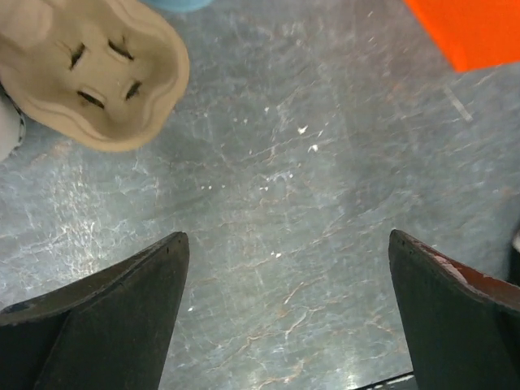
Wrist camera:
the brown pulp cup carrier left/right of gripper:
left
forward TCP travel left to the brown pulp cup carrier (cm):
17.4
